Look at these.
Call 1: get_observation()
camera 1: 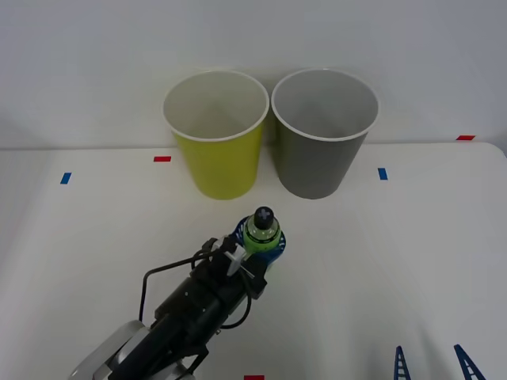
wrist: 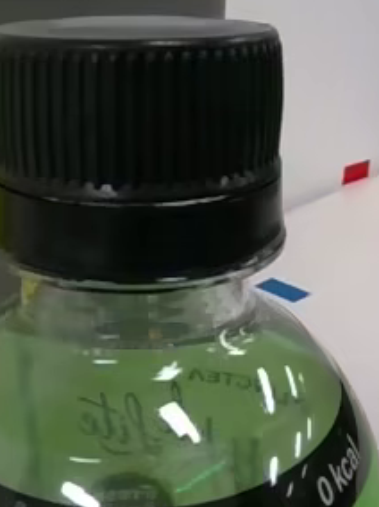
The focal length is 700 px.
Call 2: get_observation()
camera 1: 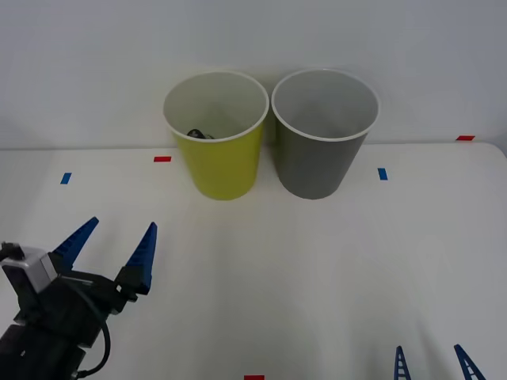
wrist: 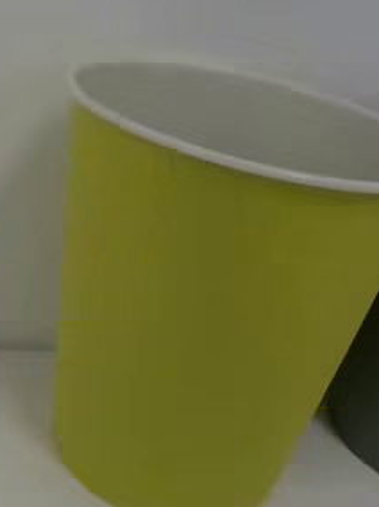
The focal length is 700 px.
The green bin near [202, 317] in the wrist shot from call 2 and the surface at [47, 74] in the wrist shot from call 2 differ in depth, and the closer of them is the green bin near [202, 317] in the wrist shot from call 2.
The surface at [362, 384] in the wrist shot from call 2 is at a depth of 19.9 in.
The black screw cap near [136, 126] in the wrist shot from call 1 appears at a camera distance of 3.2 in.
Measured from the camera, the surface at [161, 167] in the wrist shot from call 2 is 12.2 in away.
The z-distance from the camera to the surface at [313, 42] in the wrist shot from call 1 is 24.3 in.
